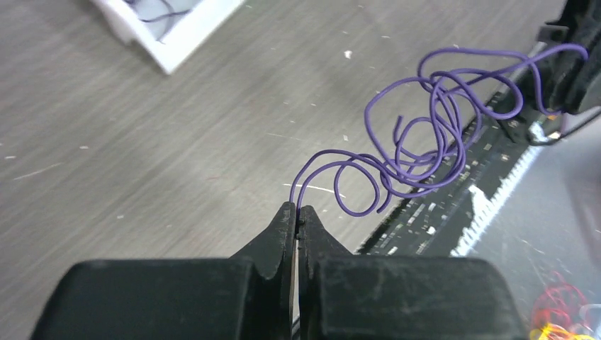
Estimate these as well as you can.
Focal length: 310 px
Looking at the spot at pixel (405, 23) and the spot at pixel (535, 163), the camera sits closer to the spot at pixel (405, 23).
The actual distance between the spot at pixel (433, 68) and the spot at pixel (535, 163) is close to 252 mm.
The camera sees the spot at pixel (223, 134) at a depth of 331 mm.
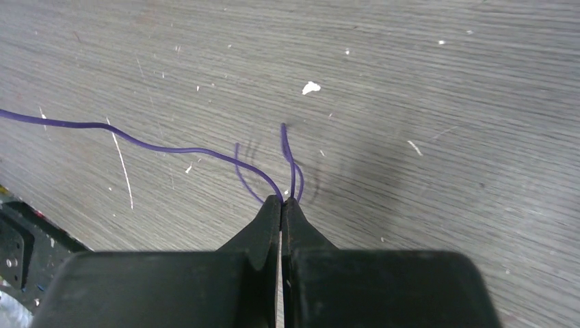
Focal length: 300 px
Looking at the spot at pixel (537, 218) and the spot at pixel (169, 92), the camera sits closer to the spot at pixel (537, 218).
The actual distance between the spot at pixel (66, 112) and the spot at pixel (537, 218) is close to 355 mm.
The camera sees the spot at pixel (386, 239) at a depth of 158 mm.
